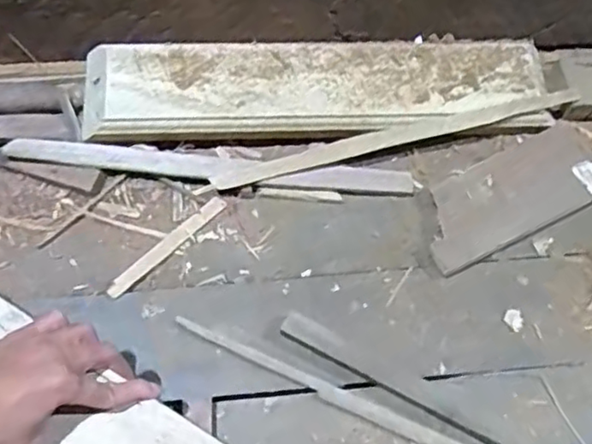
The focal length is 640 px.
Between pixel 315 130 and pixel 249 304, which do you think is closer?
pixel 249 304

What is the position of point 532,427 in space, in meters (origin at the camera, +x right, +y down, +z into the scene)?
(0.208, 0.181, 0.556)

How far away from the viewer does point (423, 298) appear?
60.1 cm

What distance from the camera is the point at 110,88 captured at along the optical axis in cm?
64.1

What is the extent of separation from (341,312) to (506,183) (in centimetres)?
21.2

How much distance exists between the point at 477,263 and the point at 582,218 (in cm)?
12.0

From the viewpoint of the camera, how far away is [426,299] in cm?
60.1

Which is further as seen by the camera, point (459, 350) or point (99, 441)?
point (459, 350)

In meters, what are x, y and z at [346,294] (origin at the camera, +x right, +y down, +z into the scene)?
(0.047, 0.069, 0.600)

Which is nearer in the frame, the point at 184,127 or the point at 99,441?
the point at 99,441

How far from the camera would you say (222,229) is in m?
0.624

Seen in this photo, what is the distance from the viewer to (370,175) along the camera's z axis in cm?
64.8

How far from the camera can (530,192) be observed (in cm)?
63.5

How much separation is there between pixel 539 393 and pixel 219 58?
0.446 m

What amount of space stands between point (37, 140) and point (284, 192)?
25.1cm

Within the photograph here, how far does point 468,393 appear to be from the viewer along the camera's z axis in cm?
56.6

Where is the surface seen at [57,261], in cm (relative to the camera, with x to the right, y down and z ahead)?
(-22.8, 3.8, 60.9)

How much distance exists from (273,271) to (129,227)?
149 millimetres

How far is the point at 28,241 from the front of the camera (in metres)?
0.613

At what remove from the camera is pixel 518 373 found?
577 millimetres

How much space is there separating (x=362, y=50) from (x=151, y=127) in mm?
235

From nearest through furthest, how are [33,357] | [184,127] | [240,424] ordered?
[33,357], [240,424], [184,127]

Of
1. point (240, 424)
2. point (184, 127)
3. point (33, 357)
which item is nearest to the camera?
point (33, 357)
